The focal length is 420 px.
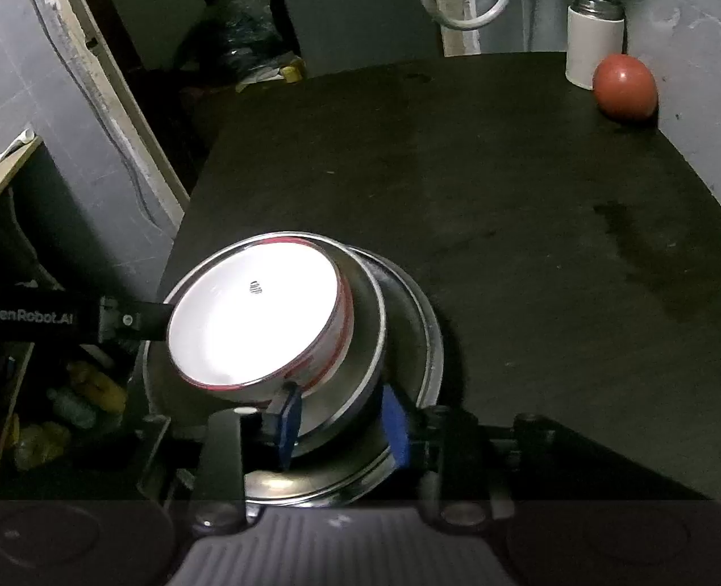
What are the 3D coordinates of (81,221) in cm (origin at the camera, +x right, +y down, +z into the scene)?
(-76.7, -19.7, 96.7)

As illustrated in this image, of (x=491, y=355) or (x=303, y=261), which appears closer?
(x=303, y=261)

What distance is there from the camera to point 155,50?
140.9cm

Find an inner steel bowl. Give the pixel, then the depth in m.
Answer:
[366,339], 0.169 m

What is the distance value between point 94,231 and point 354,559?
4.045 ft

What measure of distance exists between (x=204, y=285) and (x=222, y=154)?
30.6cm

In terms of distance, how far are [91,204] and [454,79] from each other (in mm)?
951

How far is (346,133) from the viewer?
0.407 m

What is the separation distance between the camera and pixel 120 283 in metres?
1.186

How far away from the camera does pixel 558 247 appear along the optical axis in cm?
27.2

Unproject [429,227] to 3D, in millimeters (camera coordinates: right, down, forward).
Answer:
(51, -49, 307)

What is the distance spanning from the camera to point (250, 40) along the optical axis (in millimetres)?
1404

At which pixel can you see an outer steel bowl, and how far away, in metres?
[423,345], 0.186 metres

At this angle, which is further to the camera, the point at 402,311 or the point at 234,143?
the point at 234,143

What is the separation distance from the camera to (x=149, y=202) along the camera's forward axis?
954 mm

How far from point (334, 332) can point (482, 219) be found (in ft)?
0.610

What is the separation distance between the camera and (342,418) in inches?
6.22

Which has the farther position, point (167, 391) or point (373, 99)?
point (373, 99)

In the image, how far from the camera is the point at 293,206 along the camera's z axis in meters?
0.352
